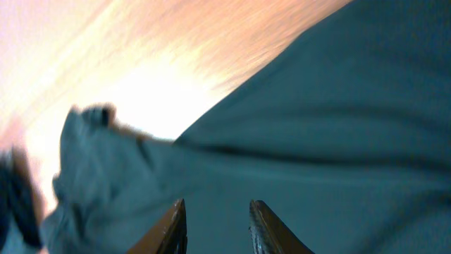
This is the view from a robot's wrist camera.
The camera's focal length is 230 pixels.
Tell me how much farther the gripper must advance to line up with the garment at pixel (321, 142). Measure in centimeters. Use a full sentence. The remaining forward travel before the fingers are even with the garment at pixel (321, 142) is 10.1 cm.
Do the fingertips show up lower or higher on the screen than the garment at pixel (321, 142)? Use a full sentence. In the frame, the fingertips appear lower than the garment at pixel (321, 142).
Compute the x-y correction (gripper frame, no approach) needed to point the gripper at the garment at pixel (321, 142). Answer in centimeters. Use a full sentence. The alignment correction needed for the garment at pixel (321, 142) in the end effector's frame is 8.4 cm right and 2.2 cm down.
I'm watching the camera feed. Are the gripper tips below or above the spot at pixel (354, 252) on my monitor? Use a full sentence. The gripper tips appear above the spot at pixel (354, 252) in the photo.
